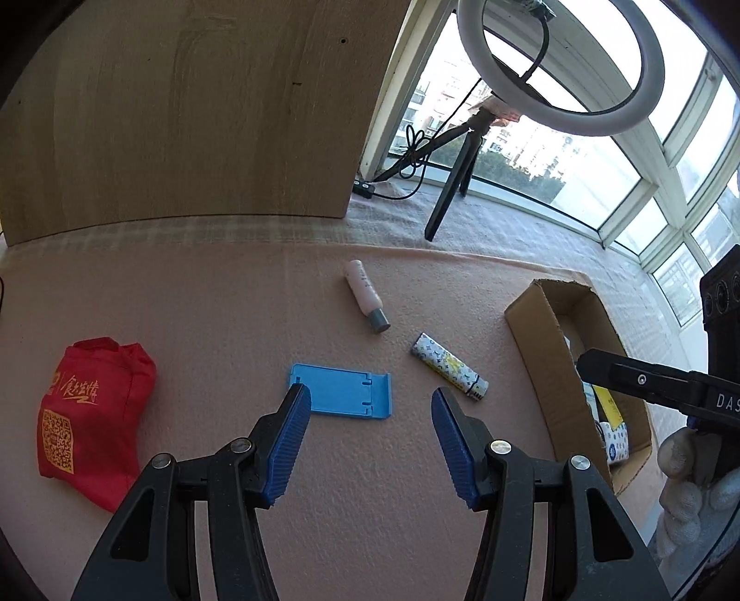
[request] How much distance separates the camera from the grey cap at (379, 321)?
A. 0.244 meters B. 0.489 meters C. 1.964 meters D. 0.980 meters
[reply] A
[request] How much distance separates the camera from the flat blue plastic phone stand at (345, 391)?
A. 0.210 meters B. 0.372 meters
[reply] A
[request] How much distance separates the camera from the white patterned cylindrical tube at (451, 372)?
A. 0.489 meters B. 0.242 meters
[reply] B
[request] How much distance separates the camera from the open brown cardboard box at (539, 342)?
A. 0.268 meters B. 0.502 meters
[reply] A
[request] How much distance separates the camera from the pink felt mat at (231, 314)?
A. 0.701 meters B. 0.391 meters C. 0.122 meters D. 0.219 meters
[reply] D
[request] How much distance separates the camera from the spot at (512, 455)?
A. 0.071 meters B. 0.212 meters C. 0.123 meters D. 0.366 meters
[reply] A
